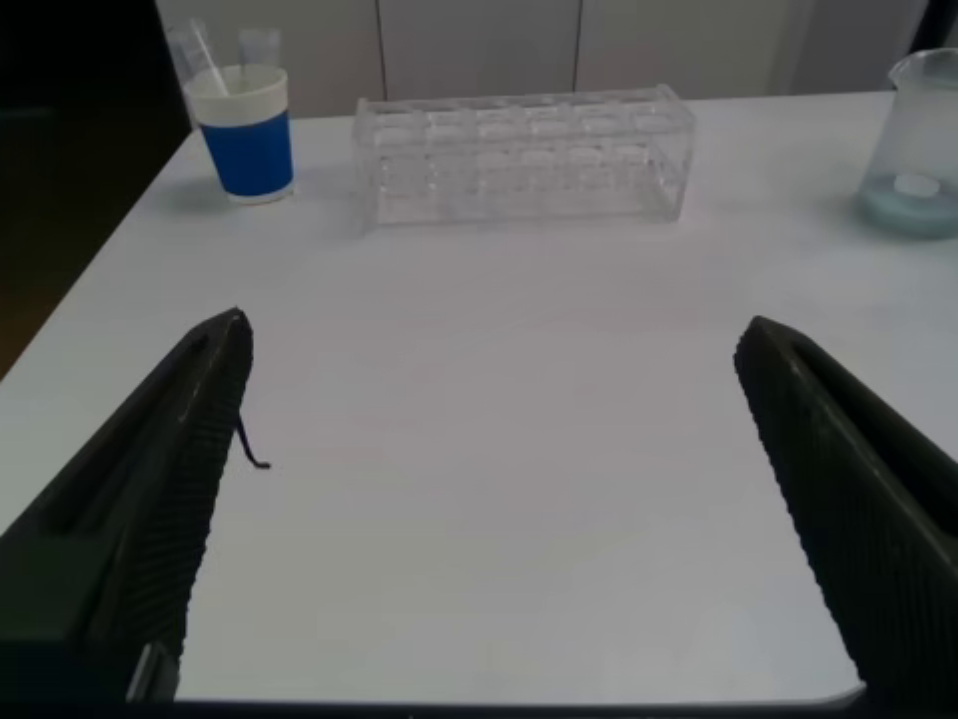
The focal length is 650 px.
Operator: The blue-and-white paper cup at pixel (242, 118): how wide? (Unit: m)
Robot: 0.065
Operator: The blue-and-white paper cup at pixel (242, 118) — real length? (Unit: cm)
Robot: 10.7
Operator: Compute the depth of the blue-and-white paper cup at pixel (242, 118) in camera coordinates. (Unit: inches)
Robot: 19.0
